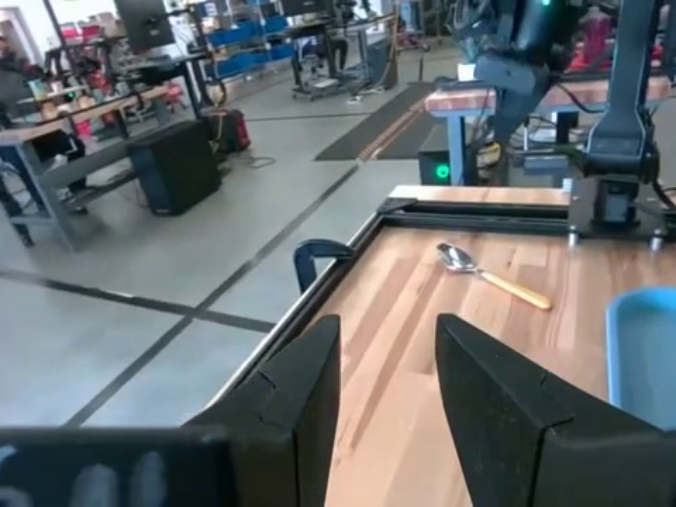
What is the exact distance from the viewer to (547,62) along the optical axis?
38.5cm

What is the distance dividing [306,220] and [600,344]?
2.633 metres

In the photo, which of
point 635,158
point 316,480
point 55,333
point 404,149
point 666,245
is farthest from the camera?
point 404,149

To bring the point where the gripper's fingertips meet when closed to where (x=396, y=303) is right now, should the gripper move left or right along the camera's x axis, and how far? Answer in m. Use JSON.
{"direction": "right", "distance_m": 0.067}

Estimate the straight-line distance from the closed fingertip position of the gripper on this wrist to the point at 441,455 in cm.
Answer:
35.0

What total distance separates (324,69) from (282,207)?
12.562ft

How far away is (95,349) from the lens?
7.119ft

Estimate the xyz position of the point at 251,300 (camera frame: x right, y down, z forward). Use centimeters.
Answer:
(-43.4, 23.8, 230.9)

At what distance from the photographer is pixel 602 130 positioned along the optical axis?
59.7 cm

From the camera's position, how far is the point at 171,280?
103.61 inches

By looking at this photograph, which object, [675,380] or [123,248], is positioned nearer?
[675,380]

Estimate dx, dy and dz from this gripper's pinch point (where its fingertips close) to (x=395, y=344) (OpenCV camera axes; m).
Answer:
(0.056, 0.090, 0.441)

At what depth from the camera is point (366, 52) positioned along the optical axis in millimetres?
5941

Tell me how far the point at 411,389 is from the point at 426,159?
6.604ft

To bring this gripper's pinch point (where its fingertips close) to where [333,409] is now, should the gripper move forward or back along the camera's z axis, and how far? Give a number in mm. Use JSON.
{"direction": "back", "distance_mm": 19}

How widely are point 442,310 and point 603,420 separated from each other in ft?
1.778

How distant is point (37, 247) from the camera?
342.5cm

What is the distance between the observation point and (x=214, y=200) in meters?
3.665

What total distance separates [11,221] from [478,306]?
147.31 inches

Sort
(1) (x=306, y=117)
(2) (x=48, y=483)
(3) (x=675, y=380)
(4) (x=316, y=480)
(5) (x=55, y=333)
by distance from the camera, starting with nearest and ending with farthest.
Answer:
(2) (x=48, y=483) → (4) (x=316, y=480) → (3) (x=675, y=380) → (5) (x=55, y=333) → (1) (x=306, y=117)

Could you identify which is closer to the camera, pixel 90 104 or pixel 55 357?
pixel 55 357

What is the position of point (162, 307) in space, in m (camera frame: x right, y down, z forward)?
(-0.913, 0.283, 2.399)

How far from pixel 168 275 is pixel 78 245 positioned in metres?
1.081

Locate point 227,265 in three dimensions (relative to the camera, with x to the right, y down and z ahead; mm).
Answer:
(-646, 71, 2696)

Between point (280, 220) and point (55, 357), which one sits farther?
point (280, 220)

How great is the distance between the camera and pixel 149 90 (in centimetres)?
363.4

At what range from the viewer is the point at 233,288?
2453mm
